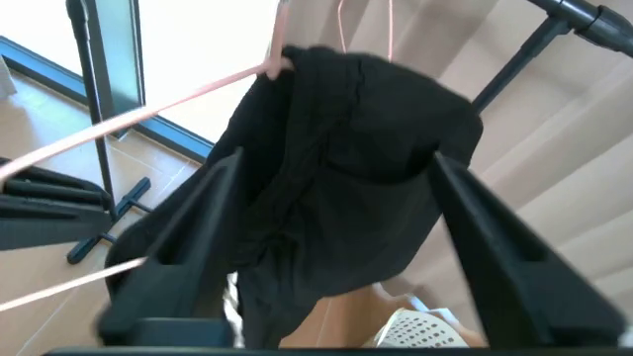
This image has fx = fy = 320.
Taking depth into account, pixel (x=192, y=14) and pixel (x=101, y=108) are 59 cm apart.
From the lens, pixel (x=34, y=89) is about 136 cm away.
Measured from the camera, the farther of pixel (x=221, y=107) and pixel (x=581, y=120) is pixel (x=221, y=107).
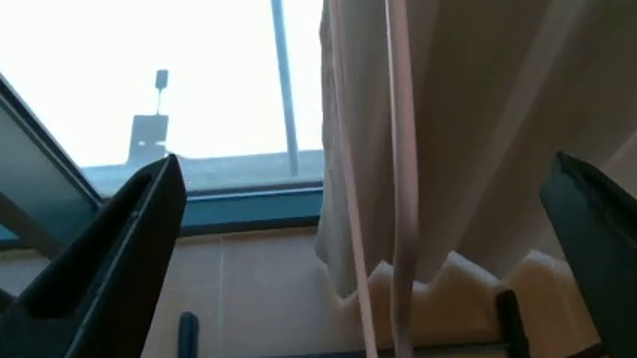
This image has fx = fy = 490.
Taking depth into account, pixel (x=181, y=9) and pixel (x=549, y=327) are 106 cm apart.
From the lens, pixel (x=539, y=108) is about 73 cm away.
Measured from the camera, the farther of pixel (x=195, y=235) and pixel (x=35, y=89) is pixel (x=195, y=235).
